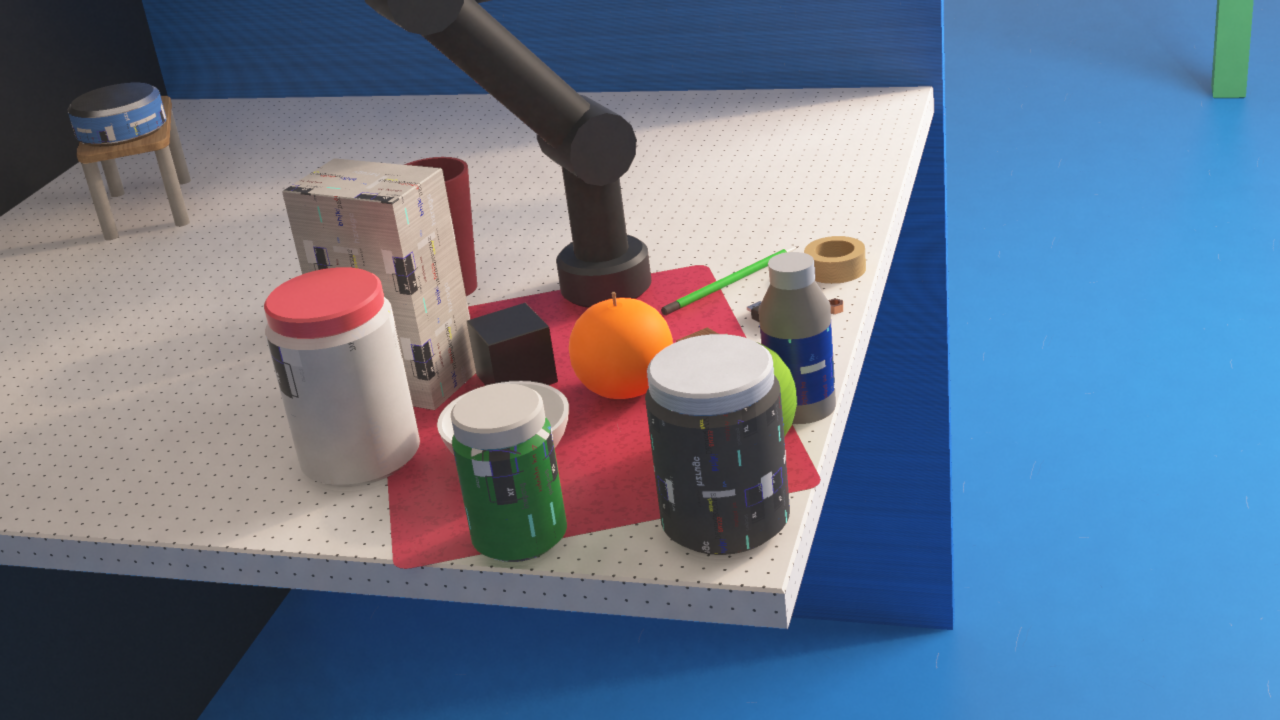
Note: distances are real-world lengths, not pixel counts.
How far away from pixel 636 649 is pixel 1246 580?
775 mm

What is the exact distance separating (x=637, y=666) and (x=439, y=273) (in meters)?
0.958

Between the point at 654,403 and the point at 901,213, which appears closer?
the point at 654,403

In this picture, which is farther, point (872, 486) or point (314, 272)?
point (872, 486)

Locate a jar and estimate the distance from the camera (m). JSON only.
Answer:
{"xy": [341, 376], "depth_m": 1.002}

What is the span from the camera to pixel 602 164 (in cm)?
118.5

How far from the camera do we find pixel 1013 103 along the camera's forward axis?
3.473 m

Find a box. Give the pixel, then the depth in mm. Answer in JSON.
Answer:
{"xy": [398, 249], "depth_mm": 1065}

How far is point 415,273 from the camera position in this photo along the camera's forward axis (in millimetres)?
1081

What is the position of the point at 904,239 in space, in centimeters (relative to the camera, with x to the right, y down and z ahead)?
(28.8, -13.1, 168.9)

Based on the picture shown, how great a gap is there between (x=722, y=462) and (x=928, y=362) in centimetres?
90.7

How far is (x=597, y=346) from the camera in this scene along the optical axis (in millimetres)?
1072

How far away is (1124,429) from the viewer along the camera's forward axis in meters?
2.284

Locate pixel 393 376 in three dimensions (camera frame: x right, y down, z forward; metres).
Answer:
(-0.164, 0.011, 1.030)

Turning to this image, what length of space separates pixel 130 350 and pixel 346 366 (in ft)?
1.159

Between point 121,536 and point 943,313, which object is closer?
point 121,536

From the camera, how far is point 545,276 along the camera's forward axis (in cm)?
130.4

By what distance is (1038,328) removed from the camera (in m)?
2.574

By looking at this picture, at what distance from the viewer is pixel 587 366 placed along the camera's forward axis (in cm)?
107.9
